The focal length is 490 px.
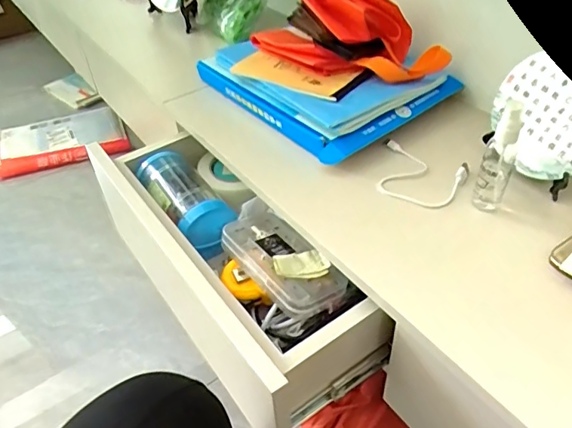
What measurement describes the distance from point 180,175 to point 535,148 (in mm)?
501

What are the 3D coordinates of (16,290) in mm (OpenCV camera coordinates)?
(-680, 193, 1246)

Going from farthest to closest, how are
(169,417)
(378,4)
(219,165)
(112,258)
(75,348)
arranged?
1. (112,258)
2. (75,348)
3. (219,165)
4. (378,4)
5. (169,417)

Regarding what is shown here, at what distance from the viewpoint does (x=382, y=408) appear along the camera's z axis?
0.706 metres

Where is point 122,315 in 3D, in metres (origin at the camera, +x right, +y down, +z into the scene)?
(-0.339, 0.211, 1.026)

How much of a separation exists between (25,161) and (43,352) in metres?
1.441

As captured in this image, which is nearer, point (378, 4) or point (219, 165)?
point (378, 4)

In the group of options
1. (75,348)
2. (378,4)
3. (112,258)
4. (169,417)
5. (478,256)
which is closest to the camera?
(169,417)

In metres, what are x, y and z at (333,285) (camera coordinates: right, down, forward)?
(0.053, 0.082, 0.560)

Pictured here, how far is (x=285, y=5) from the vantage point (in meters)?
1.102

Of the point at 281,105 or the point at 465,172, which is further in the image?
the point at 281,105

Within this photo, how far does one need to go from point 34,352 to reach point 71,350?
87mm

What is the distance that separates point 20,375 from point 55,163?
1.251 metres

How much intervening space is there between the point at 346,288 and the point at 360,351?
73 mm

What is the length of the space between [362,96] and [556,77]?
232 millimetres

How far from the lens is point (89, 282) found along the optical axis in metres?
1.161

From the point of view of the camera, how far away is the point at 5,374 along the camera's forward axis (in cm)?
101.2

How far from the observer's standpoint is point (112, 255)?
116.6cm

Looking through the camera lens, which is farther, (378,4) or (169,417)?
(378,4)

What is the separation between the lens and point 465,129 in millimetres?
665

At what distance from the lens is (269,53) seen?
0.783 meters

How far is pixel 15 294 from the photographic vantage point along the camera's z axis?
4.022ft

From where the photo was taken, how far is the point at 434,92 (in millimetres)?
704
